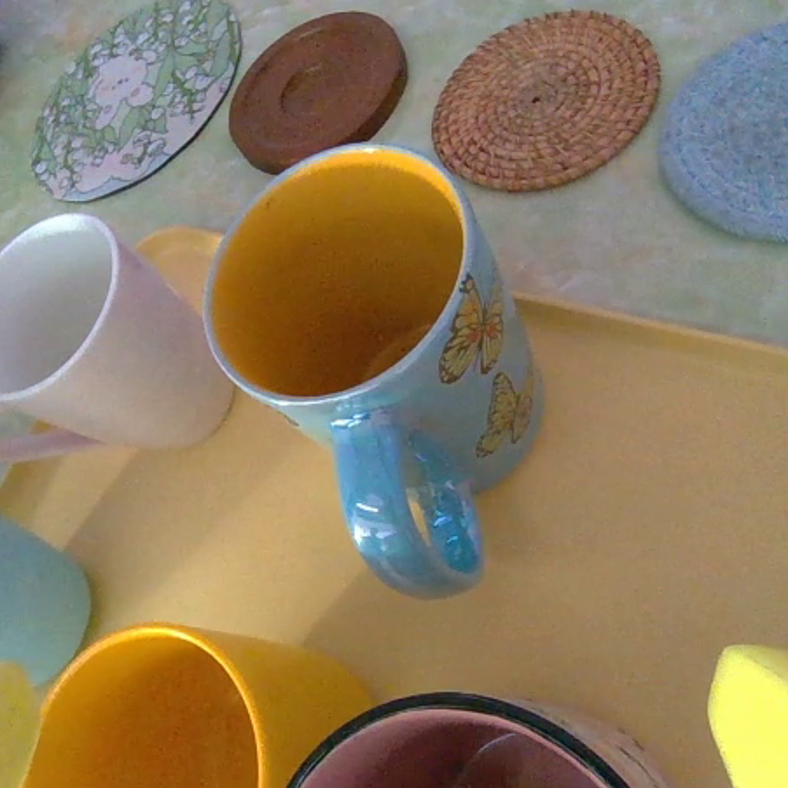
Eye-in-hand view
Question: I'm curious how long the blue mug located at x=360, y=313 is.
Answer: That's around 0.131 m.

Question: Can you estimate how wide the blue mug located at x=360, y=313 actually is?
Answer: The blue mug located at x=360, y=313: about 0.071 m.

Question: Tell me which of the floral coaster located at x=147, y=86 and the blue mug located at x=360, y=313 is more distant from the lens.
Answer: It would be the floral coaster.

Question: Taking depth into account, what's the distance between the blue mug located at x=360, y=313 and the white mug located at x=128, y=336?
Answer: ~0.091 m

